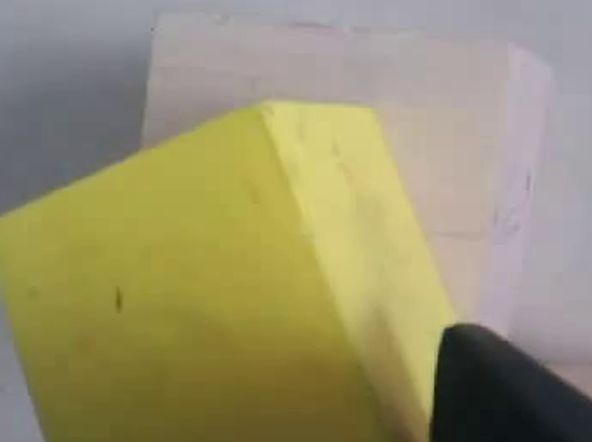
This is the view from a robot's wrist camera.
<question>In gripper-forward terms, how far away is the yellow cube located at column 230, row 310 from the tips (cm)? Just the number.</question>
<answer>0.9</answer>
